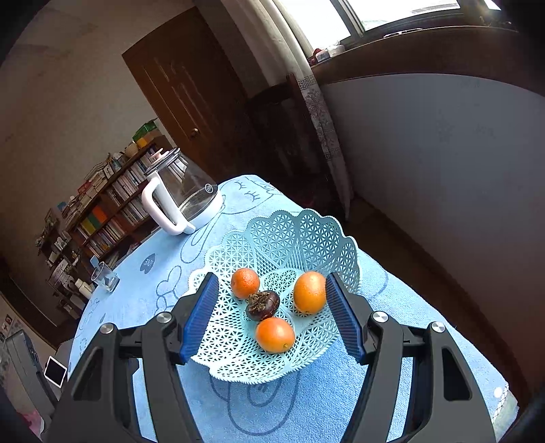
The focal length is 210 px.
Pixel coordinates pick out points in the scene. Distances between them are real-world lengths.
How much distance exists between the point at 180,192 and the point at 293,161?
941 millimetres

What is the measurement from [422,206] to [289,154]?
0.85m

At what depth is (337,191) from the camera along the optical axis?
3.732ft

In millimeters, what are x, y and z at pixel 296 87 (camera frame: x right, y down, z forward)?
(126, -640, 836)

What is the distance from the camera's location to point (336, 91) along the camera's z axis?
755mm

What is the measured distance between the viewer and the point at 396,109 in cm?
50.4

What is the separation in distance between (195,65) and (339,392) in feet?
6.75

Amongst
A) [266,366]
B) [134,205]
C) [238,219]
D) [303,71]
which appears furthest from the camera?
[134,205]

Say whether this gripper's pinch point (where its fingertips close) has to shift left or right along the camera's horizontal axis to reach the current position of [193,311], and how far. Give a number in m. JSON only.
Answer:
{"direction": "left", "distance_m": 0.035}

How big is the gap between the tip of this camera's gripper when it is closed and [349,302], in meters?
0.06

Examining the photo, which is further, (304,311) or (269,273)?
(269,273)

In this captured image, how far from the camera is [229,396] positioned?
0.17m

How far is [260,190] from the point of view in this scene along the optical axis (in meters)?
0.48

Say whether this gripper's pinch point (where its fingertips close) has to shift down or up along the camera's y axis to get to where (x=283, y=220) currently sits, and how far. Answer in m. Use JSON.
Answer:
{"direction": "up", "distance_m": 0.040}

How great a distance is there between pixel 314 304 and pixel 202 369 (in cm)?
16.3

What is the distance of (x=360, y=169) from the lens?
3.252 ft

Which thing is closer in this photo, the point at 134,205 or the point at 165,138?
the point at 165,138

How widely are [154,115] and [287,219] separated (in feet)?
6.16

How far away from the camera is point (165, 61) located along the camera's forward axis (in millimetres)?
1254

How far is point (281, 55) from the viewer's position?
754 millimetres

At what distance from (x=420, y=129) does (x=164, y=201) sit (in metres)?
0.72

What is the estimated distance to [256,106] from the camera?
1205mm

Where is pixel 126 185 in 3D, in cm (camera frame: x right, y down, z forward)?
(-132.7, -34.6, 159.0)

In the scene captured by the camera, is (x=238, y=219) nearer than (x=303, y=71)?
Yes

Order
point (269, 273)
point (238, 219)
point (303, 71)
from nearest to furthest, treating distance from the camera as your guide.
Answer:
point (269, 273)
point (238, 219)
point (303, 71)

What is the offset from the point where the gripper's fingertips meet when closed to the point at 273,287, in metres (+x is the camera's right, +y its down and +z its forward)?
(0.003, 0.045, 0.128)

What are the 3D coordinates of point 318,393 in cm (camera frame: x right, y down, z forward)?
(4.2, 14.9, 13.4)
